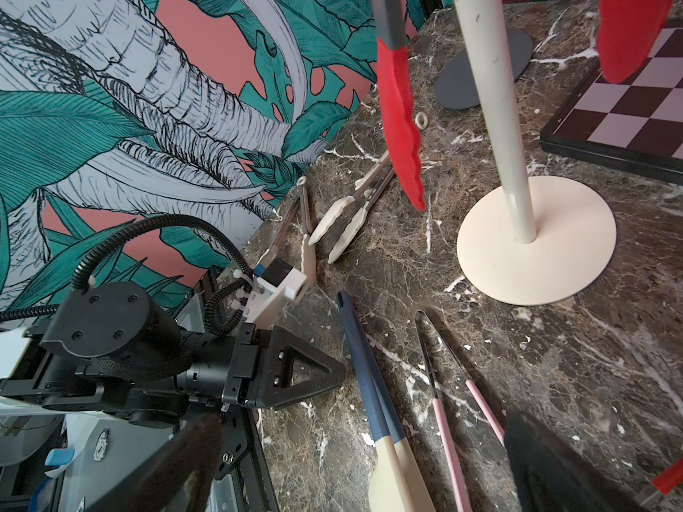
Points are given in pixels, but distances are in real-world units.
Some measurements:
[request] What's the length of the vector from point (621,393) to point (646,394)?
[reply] 0.014 m
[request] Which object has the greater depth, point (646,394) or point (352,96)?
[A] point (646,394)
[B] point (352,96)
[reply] B
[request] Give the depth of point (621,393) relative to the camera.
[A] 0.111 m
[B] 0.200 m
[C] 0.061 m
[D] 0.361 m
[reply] B
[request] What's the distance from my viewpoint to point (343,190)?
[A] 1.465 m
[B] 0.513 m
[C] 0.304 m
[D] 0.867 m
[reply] B
